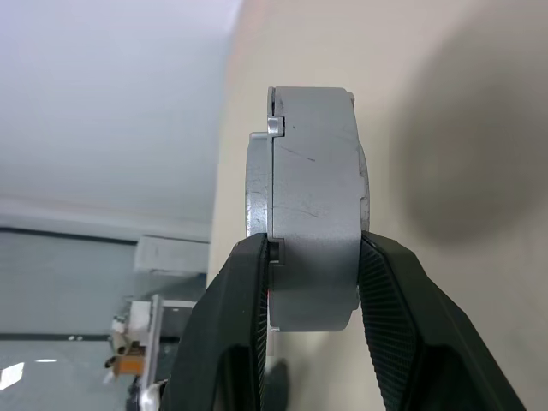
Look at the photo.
1. Distance from the lid at pixel (257, 187) to point (231, 16) (centimeters)?
81.6 cm
2. Distance from the closed grey motor housing at pixel (316, 213) to point (248, 288) (centimeters)?
3.0 cm
3. Distance from point (336, 324) to point (324, 148) (centimeters)?
5.1 cm
4. Distance from point (38, 50) to point (345, 203) (centimeters)?
104.3 cm
5. If I'm looking through this camera, how far away is point (38, 50) (centimeters)?
84.5 cm
6. Let me know the depth of the lid at pixel (257, 187). (Unit: centimeters)
9.8 cm
7. Depth estimate for the closed grey motor housing at pixel (316, 213), please. (Unit: centimeters)
9.0 cm
8. From where the camera stands, is point (231, 16) or point (217, 285) closer?
Point (217, 285)
